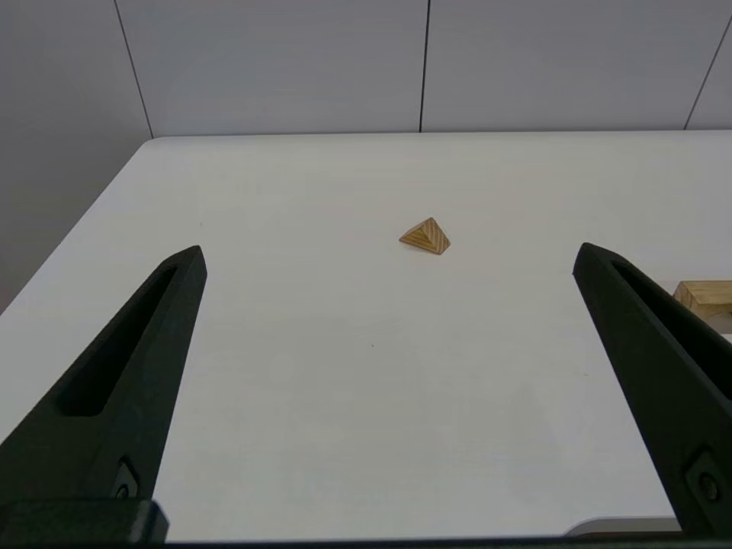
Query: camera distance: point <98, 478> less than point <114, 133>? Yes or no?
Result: yes
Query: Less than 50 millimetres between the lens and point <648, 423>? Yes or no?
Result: no
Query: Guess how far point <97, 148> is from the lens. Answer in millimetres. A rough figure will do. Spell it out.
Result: seven hundred thirty-seven millimetres
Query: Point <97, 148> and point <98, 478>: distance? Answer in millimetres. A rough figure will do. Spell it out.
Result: seven hundred ninety-nine millimetres
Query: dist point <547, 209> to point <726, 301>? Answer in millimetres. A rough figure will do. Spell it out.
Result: two hundred seven millimetres
